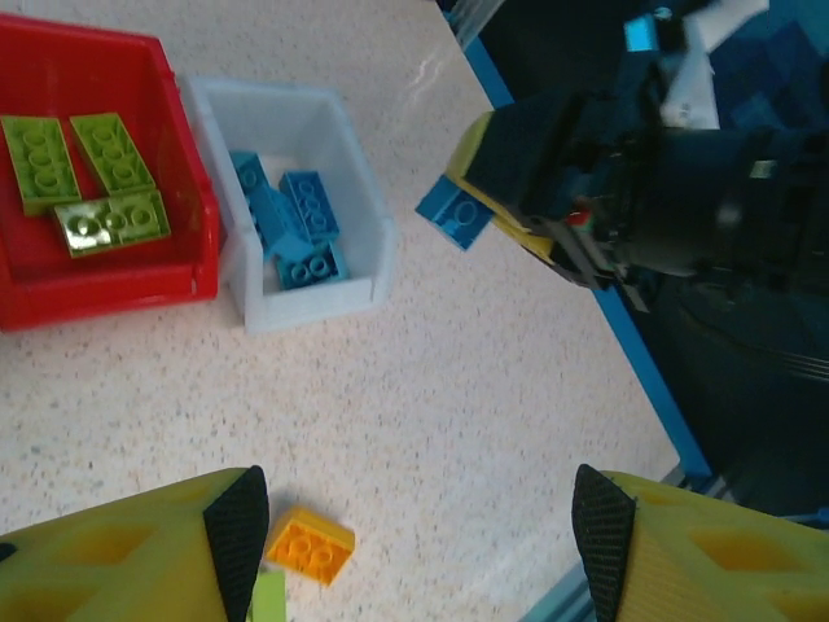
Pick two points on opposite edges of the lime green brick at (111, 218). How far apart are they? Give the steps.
Actual size ≈ 3.2 cm
Edge pixels: (108, 199), (117, 247)
Apparent size = √((117 − 108)² + (247 − 199)²) = 49 px
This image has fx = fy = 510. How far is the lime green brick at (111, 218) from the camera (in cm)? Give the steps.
Distance = focal length × actual size / apparent size = 510 × 3.2 / 49 = 33.3 cm
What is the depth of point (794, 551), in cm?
6.2
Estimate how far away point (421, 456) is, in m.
0.415
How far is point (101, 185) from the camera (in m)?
0.344
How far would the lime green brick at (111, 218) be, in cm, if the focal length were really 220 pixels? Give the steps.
Distance = focal length × actual size / apparent size = 220 × 3.2 / 49 = 14.4 cm
